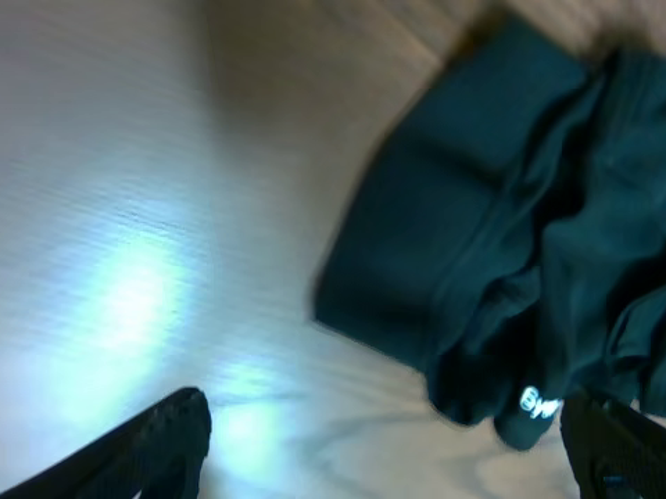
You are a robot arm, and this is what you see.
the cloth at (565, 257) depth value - 0.233 m
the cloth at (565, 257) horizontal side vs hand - Right
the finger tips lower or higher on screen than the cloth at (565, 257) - Lower
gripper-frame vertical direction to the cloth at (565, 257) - Down
